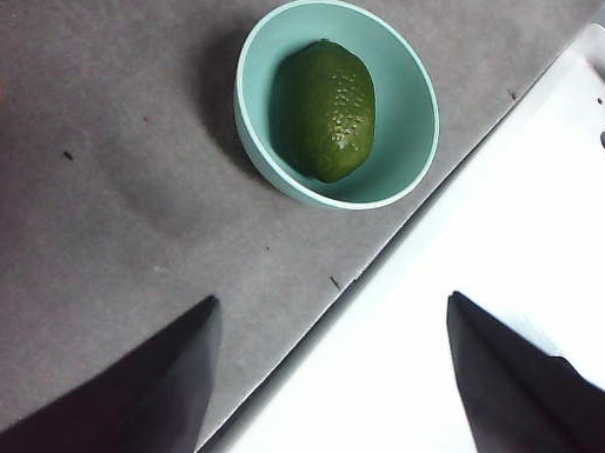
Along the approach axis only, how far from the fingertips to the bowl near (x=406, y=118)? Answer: Close to 0.215 m.
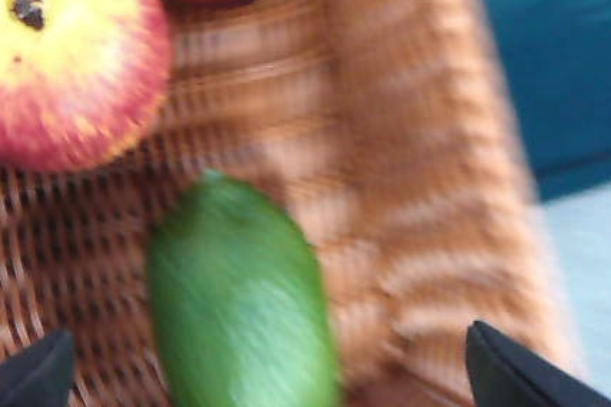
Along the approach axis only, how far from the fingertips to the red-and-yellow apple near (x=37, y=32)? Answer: Close to 0.064 m.
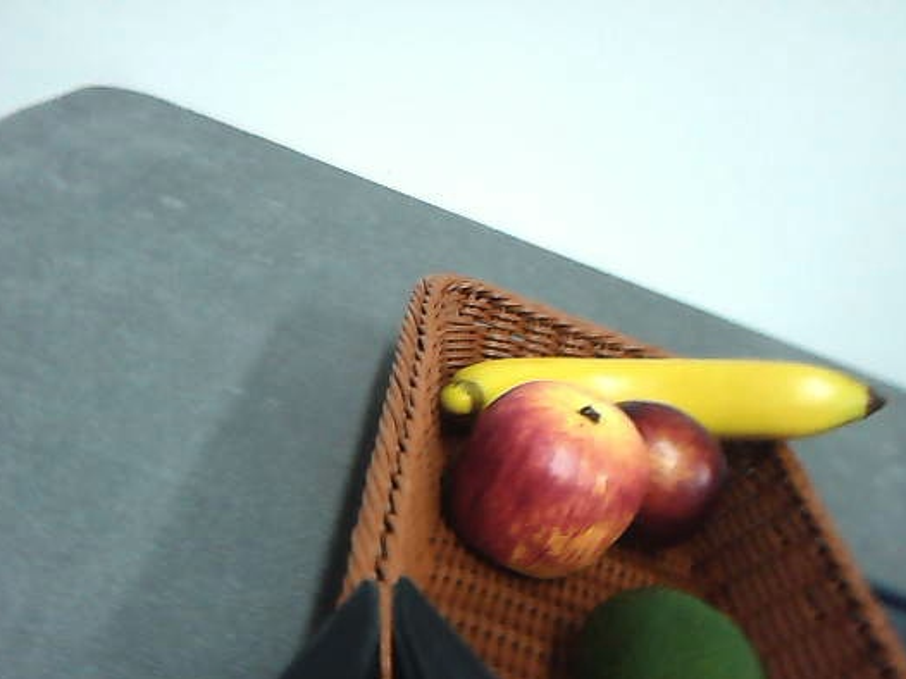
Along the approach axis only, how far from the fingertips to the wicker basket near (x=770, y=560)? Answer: Close to 0.186 m.
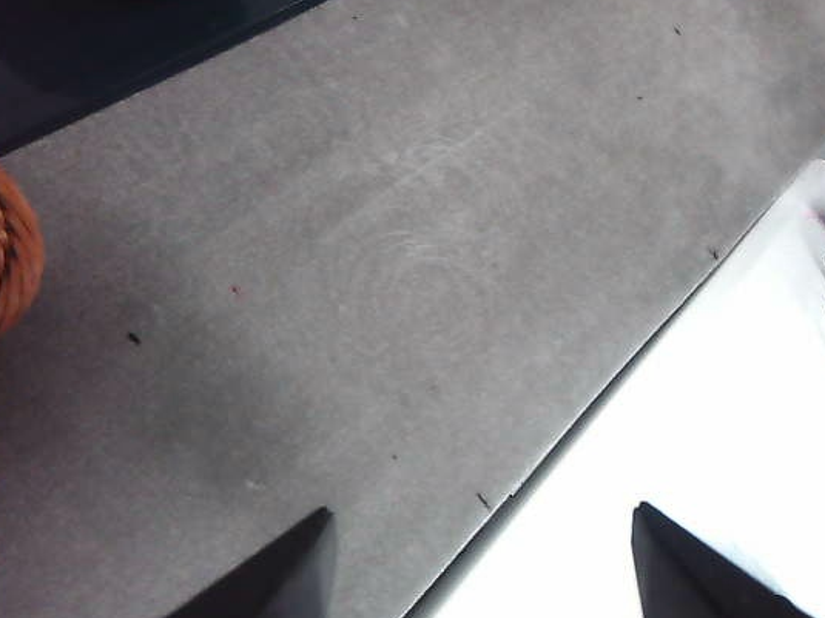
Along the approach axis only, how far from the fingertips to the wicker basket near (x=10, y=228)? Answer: Close to 0.100 m.
